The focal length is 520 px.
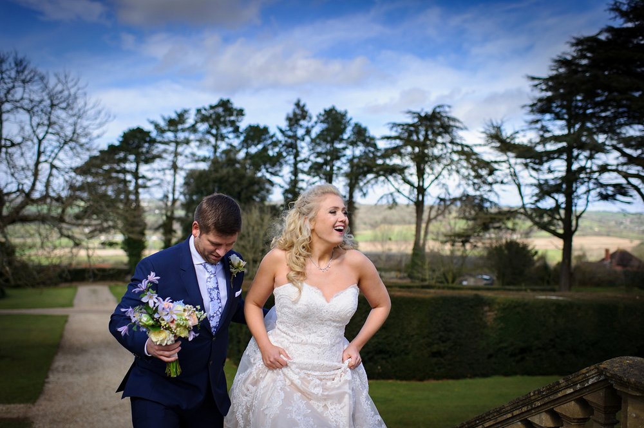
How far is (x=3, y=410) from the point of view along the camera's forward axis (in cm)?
916

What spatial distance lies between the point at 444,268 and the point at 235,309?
22.5 metres

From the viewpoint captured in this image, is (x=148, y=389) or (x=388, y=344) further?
(x=388, y=344)

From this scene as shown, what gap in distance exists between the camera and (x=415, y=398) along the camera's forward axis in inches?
396

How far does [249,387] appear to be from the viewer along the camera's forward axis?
11.7 ft

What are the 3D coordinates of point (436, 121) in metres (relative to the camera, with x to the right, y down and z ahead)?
(7.38, -5.99, 33.69)

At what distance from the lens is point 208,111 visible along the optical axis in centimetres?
4247

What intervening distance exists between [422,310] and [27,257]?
9472 mm

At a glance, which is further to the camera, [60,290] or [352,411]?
[60,290]

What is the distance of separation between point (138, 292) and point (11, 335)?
18062 mm

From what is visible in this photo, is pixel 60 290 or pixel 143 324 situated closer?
pixel 143 324

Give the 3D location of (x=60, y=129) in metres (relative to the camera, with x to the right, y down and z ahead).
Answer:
(-6.56, -2.12, 13.09)

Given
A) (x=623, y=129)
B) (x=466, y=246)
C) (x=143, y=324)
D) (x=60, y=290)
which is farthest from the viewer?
(x=60, y=290)

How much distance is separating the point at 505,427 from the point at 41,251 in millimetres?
12375

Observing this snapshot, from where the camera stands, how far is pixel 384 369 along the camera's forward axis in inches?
471

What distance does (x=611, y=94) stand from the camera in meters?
23.8

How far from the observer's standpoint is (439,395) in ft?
34.3

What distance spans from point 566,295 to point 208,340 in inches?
558

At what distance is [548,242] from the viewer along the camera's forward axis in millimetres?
43844

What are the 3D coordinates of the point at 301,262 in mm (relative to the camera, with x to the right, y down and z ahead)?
(-146, 340, 3629)

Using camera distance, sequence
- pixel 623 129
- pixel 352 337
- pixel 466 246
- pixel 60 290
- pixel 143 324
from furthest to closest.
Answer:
pixel 60 290, pixel 466 246, pixel 623 129, pixel 352 337, pixel 143 324

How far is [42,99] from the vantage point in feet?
42.1

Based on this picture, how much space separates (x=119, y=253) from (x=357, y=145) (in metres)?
23.1
